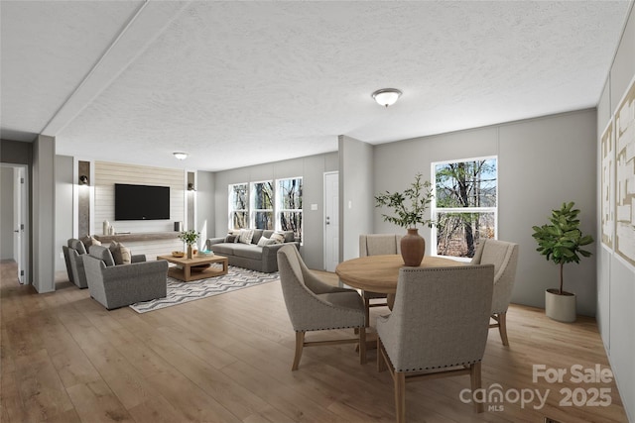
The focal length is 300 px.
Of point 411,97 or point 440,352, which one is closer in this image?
point 440,352

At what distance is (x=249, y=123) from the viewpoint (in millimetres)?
4012

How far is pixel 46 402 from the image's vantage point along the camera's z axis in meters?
1.93

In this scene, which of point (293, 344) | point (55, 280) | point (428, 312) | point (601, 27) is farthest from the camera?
point (55, 280)

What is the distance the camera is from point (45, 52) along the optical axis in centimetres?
218

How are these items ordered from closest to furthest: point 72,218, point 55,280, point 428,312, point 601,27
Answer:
point 428,312 < point 601,27 < point 55,280 < point 72,218

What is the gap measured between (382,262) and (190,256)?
157 inches

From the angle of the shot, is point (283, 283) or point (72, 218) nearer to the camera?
point (283, 283)

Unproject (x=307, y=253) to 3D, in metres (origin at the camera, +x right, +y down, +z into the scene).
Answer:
(-0.23, 0.90, 6.45)

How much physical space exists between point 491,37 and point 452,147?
8.43ft

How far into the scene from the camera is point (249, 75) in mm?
2592

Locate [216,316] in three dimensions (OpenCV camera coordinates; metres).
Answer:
(-1.18, 1.23, 3.48)

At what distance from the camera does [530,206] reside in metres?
3.81

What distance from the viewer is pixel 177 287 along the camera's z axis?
4.69m

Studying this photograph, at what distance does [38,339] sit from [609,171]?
5.23 meters

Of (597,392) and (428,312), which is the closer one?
(428,312)

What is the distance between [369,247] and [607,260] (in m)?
2.16

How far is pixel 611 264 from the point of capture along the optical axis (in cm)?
236

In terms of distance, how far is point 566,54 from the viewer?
227 centimetres

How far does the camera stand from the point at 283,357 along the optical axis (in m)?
2.52

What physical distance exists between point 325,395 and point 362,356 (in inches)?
20.0

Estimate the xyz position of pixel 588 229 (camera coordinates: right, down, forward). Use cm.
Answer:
(312, 21, 343)

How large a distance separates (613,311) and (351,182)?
3.24m
